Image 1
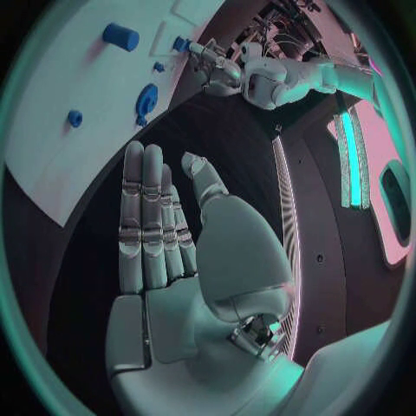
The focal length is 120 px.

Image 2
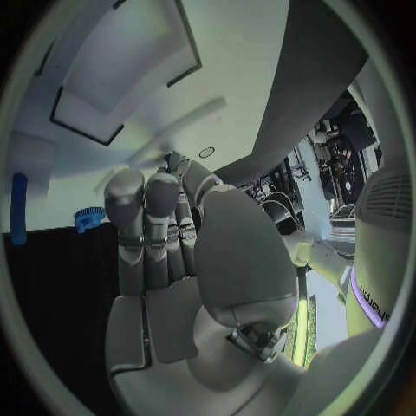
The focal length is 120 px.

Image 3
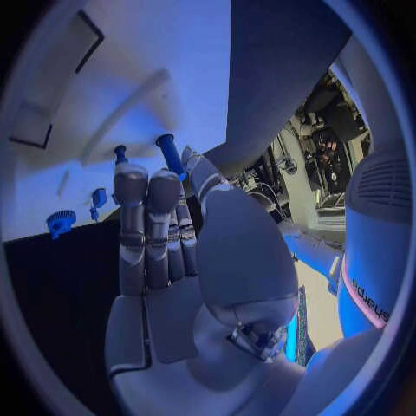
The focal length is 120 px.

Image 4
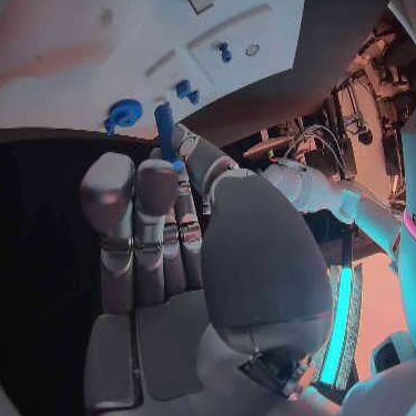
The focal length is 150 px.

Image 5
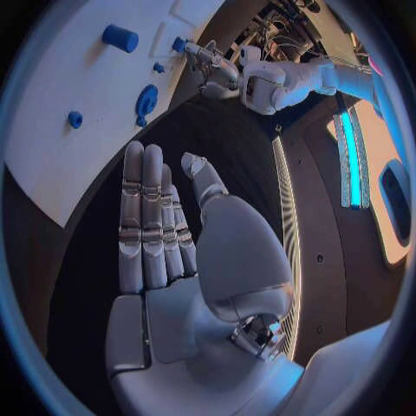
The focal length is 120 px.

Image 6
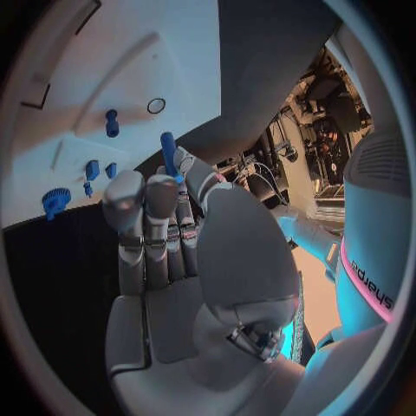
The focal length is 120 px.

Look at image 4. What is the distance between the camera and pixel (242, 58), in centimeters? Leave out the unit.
18.4
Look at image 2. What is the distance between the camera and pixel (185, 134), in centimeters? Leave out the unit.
10.6
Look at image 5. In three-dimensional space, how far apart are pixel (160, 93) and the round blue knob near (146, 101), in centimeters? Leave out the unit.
7.6
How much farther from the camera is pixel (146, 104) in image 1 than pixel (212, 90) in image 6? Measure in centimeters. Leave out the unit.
5.1
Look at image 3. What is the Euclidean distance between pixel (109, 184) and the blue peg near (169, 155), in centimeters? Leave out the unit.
11.1
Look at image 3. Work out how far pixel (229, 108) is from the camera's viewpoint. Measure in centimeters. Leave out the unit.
13.1
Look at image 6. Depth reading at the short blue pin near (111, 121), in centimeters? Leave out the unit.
7.9
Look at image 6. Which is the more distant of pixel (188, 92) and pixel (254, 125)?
pixel (254, 125)
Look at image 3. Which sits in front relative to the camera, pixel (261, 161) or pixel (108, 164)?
pixel (108, 164)
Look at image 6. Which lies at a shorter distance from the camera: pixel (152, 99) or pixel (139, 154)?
pixel (152, 99)
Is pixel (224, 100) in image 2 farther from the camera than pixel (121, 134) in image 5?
no
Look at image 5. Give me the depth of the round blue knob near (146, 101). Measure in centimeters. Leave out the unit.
17.8
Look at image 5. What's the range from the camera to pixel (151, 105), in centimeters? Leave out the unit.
19.2
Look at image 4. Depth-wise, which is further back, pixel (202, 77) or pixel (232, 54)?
pixel (202, 77)
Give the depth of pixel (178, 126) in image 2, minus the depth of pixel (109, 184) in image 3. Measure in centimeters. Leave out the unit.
-4.6
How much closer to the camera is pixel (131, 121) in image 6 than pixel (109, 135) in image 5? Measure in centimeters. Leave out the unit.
3.7
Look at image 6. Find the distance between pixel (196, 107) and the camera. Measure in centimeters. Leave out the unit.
15.1
